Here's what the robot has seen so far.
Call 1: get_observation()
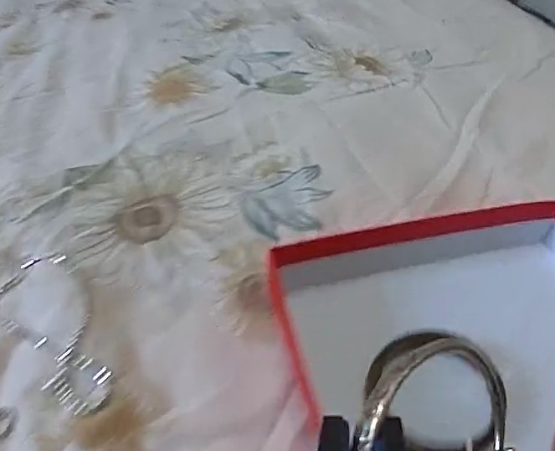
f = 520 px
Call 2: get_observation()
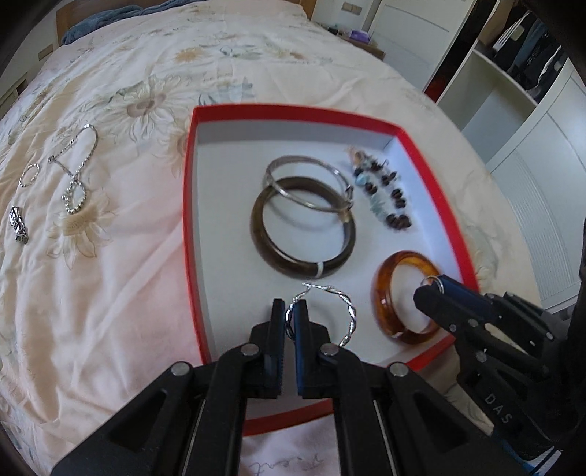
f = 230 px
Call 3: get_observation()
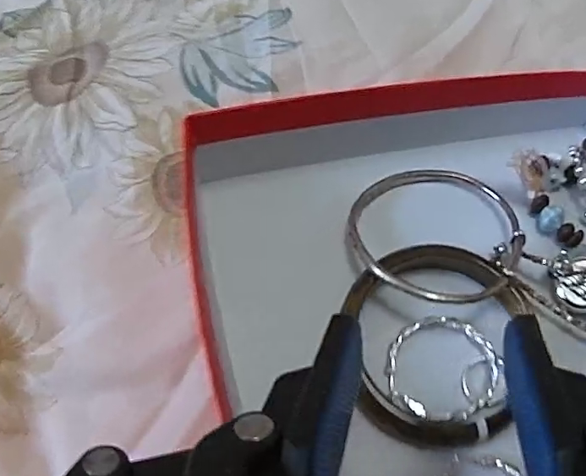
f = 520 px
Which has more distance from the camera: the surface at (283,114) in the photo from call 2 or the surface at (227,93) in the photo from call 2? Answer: The surface at (227,93) in the photo from call 2.
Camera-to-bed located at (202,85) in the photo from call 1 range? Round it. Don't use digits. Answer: Fifty-one centimetres.
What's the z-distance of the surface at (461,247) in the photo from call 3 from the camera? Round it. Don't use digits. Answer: Nineteen centimetres.
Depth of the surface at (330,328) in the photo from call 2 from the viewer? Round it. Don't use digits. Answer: Fourteen centimetres.
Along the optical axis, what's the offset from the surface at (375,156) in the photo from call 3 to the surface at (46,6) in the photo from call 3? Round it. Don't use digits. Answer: Eight centimetres.
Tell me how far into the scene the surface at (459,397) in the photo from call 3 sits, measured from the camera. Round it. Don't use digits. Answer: Seventeen centimetres.
